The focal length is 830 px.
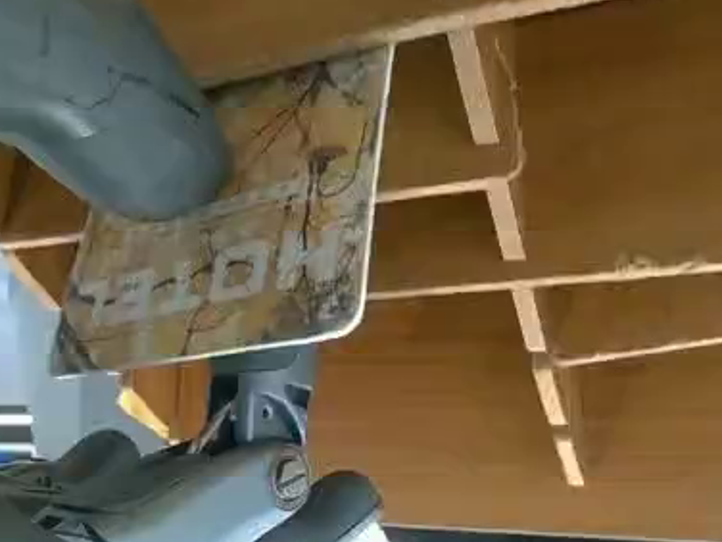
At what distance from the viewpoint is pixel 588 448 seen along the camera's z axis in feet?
0.756

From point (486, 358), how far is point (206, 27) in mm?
136

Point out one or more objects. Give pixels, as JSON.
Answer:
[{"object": "card", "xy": [240, 218]}]

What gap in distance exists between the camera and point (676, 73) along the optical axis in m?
0.175

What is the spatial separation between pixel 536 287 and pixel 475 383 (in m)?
0.080

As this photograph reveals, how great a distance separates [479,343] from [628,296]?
2.85 inches

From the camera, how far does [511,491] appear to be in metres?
0.233

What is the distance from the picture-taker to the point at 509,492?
233 millimetres

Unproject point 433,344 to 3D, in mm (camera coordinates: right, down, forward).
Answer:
(20, 23, 259)

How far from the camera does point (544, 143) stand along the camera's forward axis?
179 mm

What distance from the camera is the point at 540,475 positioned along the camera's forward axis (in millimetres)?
232

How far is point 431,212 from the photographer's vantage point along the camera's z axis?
18.6 cm

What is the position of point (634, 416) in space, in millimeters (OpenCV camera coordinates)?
(69, 38, 231)

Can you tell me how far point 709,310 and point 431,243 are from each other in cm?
5.4

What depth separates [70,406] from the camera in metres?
1.211
